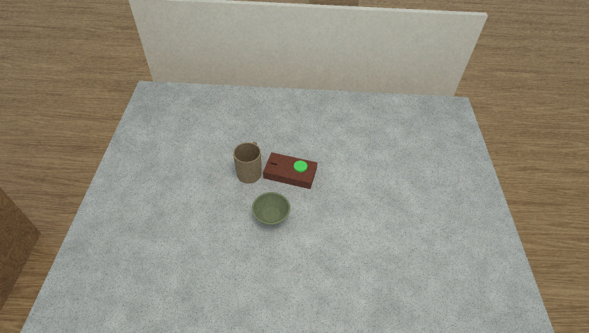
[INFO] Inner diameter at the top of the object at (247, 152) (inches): 2.7 in
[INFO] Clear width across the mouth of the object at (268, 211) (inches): 3.5 in
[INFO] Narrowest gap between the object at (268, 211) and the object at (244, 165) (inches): 2.7 in
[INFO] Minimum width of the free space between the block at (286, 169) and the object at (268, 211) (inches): 2.4 in
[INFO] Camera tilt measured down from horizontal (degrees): 50°
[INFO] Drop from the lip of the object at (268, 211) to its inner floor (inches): 1.2 in
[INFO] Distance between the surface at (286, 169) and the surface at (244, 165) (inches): 5.0 in
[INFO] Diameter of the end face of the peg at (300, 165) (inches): 1.5 in
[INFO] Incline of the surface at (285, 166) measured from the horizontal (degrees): 0°
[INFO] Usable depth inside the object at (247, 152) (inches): 3.5 in
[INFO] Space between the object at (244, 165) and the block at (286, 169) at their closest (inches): 0.3 in
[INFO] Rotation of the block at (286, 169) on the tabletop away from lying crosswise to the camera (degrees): 15°
